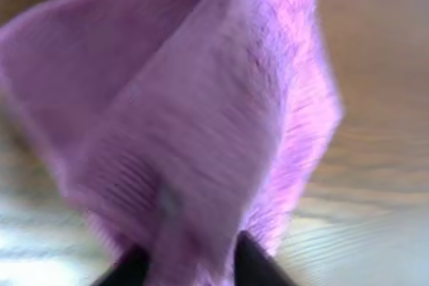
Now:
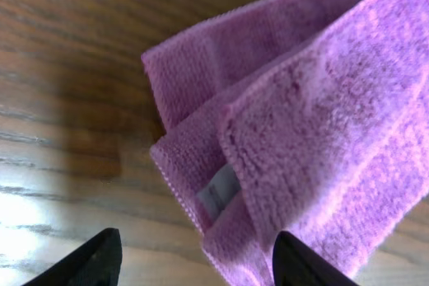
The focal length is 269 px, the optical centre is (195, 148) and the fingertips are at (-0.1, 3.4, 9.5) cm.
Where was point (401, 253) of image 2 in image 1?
[318, 215]
